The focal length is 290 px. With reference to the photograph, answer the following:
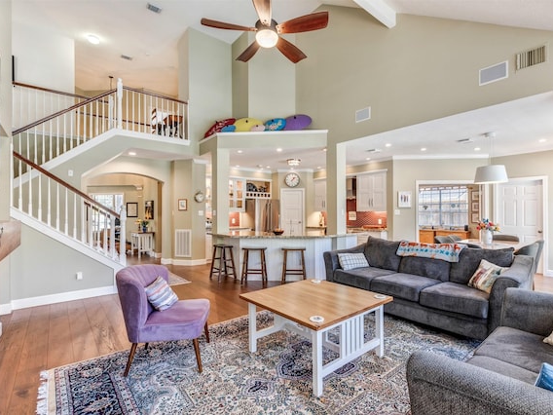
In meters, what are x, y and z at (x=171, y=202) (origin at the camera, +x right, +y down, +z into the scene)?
(-2.73, -0.14, 7.75)

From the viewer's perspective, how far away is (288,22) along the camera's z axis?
3426 mm

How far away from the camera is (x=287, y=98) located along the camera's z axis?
254 inches

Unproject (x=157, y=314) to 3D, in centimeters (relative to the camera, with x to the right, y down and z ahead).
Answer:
(-109, 98, 271)

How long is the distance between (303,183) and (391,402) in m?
7.52

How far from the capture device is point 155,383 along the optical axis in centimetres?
236

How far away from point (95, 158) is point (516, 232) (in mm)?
8961

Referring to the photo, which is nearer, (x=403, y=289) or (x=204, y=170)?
(x=403, y=289)

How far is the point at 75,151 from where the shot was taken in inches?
212

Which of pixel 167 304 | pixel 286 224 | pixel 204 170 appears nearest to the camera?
pixel 167 304

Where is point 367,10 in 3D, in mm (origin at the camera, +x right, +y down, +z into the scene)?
(1362, -2941, 4306)

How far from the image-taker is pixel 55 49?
6686 mm

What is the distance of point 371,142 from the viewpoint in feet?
18.0

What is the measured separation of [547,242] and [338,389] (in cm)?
642

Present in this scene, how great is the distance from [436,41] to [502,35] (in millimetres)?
809

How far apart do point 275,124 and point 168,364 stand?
461 centimetres

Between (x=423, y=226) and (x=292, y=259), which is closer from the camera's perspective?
(x=292, y=259)

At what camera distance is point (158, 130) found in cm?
715

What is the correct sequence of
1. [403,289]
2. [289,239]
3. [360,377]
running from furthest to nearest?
[289,239] → [403,289] → [360,377]

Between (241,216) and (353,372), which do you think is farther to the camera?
(241,216)

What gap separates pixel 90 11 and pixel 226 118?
3296 millimetres

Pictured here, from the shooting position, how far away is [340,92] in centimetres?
539

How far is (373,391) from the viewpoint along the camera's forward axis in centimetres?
219
